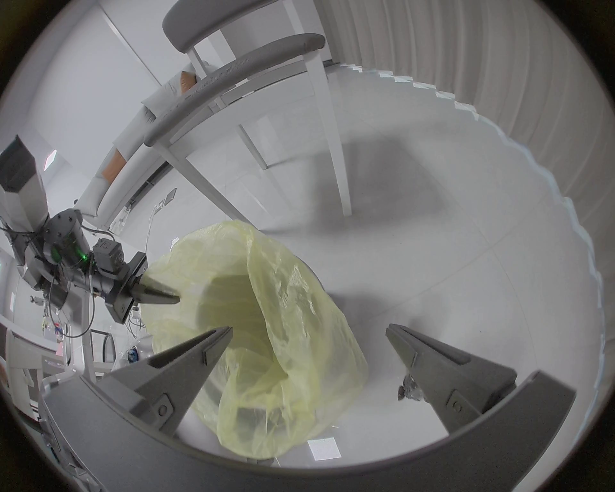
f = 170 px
The distance from the camera to the spot at pixel (154, 249) minus the distance to the spot at pixel (371, 307) comes out to 45.3 cm.
The Euclidean distance from the spot at pixel (163, 291) to the spot at pixel (414, 110) measures 120.1 cm.
Seen from the camera, the spot at pixel (244, 136) lies at a depth of 58.5 cm.
The spot at pixel (309, 153) sits 69.1 cm from the camera.
Looking through the camera, the spot at pixel (415, 182) is about 47.2 cm away.
The nearer to the camera, of the spot at pixel (163, 291) and the spot at pixel (414, 110), is the spot at pixel (163, 291).
